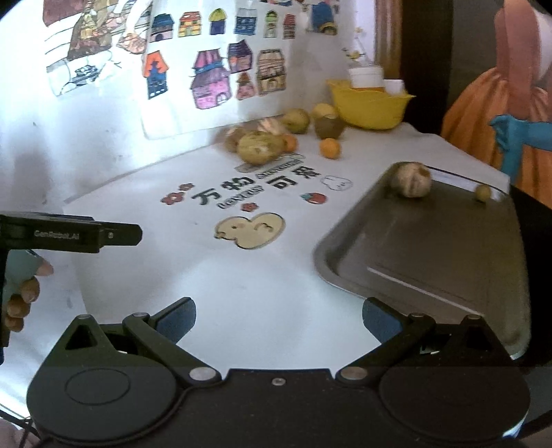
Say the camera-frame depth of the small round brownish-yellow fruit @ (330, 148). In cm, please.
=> 39.0 cm
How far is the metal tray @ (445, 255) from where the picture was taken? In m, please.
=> 0.220 m
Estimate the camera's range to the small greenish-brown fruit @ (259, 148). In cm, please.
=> 35.1 cm
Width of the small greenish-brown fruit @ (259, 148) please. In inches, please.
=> 2.6 in
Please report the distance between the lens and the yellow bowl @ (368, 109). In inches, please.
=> 19.2 in
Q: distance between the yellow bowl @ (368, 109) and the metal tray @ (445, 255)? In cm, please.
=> 39.9 cm
